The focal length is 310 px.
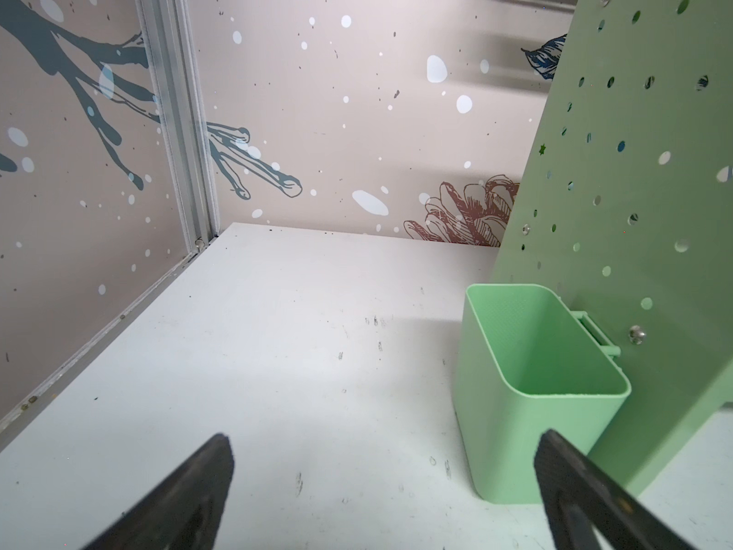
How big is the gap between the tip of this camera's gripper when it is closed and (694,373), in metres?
0.14

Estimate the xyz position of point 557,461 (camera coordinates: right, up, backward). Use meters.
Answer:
(0.051, -0.046, -0.080)

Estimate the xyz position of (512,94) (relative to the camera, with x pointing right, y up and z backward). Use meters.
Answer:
(0.217, 0.249, -0.442)

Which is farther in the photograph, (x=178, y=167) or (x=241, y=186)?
(x=241, y=186)

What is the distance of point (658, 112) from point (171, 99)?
0.51m

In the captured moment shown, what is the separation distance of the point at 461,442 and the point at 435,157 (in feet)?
1.28

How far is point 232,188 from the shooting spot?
20.09 inches

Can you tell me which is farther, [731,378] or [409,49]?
[409,49]

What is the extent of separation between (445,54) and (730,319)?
435 millimetres

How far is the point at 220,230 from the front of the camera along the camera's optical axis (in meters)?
0.54

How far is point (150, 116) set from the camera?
1.344 ft

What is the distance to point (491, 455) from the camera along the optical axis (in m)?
0.17

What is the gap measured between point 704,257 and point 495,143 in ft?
1.32

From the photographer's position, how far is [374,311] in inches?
13.85

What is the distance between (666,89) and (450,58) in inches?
13.61

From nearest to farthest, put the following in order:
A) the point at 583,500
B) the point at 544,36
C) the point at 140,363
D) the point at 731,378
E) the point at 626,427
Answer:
the point at 583,500
the point at 731,378
the point at 626,427
the point at 140,363
the point at 544,36

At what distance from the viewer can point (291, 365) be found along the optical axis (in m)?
0.28

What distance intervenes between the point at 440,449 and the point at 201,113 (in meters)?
0.50

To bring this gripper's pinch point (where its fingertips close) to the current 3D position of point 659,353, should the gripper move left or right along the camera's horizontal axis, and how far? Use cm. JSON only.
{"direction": "right", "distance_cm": 13.2}

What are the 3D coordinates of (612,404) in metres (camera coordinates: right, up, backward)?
(0.113, -0.056, -0.138)

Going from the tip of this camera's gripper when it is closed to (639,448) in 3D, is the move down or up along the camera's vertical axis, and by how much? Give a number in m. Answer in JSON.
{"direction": "down", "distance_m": 0.030}

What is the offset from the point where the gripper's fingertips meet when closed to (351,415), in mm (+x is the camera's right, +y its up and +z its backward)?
(-15, -52, -146)

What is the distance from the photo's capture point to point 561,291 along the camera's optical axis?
0.21m

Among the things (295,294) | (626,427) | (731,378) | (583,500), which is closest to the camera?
(583,500)

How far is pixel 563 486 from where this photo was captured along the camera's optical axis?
0.08 meters

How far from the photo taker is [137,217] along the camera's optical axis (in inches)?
15.93
